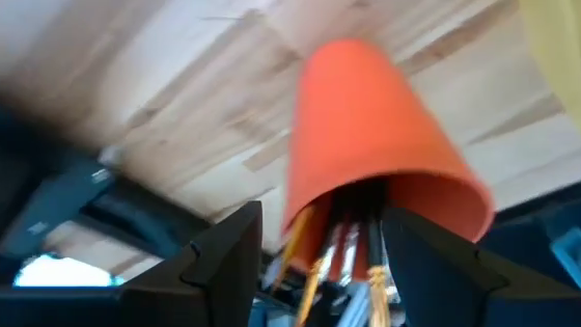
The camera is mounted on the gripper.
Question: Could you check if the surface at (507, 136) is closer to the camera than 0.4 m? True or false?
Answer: true

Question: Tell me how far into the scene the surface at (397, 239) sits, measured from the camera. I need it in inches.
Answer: ~3.5 in

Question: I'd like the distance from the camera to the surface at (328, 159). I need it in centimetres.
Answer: ~12.3 cm

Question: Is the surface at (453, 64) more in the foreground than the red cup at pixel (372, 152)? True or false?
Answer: false

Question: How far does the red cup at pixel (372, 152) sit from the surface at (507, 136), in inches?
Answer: ~8.5 in

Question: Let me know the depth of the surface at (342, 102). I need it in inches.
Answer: ~5.7 in

